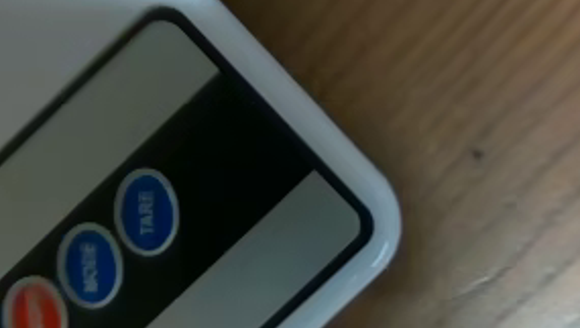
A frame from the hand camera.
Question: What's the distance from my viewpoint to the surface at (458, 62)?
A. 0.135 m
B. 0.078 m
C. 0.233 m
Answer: A

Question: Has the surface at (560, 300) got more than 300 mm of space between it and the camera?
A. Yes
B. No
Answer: B

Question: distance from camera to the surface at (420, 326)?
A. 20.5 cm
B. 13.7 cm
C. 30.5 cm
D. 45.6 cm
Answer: B

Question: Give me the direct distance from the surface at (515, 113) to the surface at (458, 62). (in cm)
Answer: 1.6 cm

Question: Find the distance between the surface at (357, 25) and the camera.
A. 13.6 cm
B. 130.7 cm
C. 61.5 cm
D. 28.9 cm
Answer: A

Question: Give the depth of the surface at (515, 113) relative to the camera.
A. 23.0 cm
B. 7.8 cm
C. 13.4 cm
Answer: C

